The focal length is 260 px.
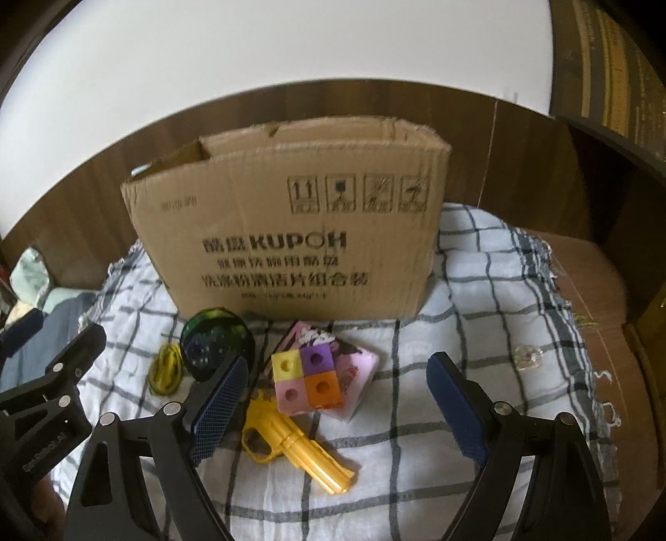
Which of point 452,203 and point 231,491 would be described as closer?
point 231,491

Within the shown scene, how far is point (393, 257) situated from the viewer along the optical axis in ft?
0.563

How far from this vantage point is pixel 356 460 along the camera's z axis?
0.466 feet

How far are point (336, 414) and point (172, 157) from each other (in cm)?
27.3

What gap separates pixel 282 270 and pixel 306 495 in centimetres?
15.9

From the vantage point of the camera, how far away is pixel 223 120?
28.2cm

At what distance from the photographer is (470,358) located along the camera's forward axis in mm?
185

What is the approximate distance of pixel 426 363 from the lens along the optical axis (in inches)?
7.39

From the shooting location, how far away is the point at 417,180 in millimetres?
132

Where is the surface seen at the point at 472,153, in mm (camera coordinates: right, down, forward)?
(192, -188, 291)

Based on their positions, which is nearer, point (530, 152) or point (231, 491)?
point (231, 491)

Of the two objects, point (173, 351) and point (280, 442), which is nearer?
point (280, 442)

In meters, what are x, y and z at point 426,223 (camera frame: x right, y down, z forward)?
(0.057, -0.040, 0.152)

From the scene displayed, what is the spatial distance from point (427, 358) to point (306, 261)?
0.120 m

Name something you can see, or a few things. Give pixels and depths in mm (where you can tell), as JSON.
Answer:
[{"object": "small clear clip", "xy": [526, 358]}, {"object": "open brown cardboard box", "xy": [291, 233], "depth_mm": 161}, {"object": "yellow-green band", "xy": [166, 370]}, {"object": "yellow toy gun", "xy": [299, 449], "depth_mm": 141}, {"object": "checked cloth", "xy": [478, 291], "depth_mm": 236}, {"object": "pink packet", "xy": [358, 374], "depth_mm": 169}]

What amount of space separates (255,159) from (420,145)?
91mm

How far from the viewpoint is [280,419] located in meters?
0.153

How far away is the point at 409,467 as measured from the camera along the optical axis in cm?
13.4
